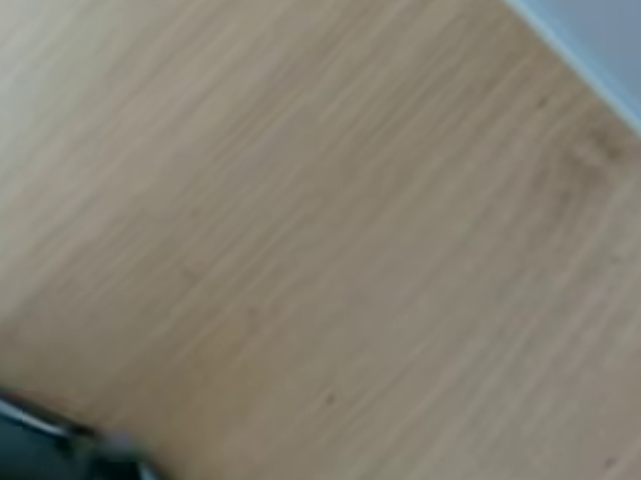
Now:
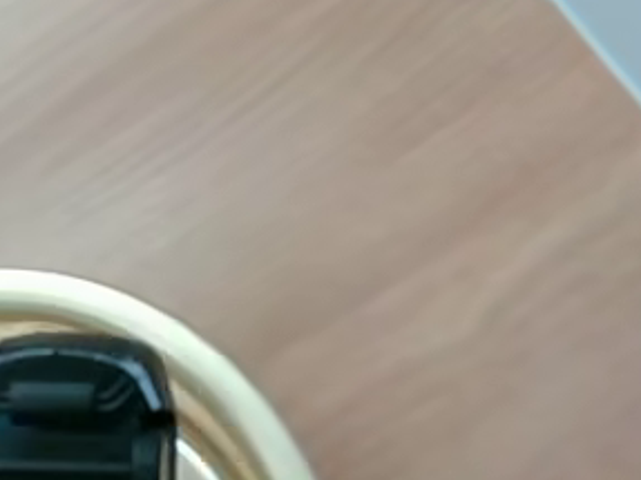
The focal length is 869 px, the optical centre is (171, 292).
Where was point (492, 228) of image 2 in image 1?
out of view
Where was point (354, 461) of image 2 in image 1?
out of view
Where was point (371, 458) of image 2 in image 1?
out of view
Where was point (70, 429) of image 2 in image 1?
moved
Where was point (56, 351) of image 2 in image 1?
moved
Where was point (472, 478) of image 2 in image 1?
out of view
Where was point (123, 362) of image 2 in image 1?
moved
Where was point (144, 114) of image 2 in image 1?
out of view
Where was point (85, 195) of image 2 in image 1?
out of view
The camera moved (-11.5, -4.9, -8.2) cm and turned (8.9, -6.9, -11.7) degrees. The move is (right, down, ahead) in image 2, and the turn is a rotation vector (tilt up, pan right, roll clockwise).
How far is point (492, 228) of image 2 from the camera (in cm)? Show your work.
Same point in image 1: out of view, so can't triangulate
Depth by eye ≈ 26.5 cm
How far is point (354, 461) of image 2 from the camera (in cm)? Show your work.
Same point in image 1: out of view, so can't triangulate
Depth by eye ≈ 25.6 cm
